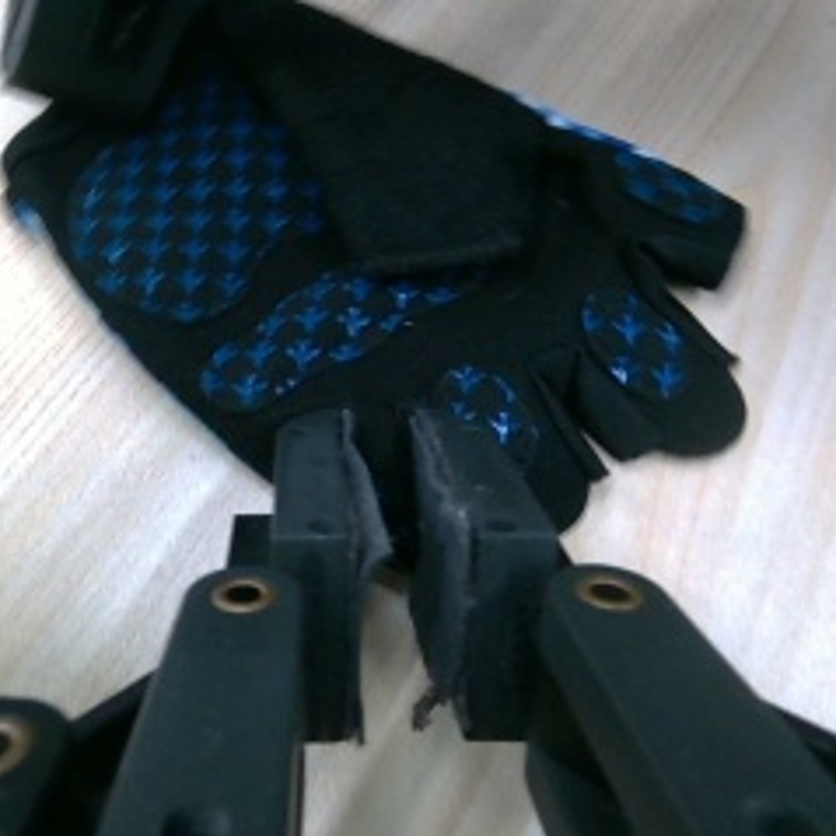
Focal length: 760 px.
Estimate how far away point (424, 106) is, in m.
0.12
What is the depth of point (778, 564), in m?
0.11
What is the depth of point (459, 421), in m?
0.09
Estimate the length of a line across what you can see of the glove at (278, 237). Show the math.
Actual size ≈ 13.5 cm
Edges: (24, 128), (738, 435)
Size in the image = √((738 − 24)² + (435 − 128)²) = 777 px
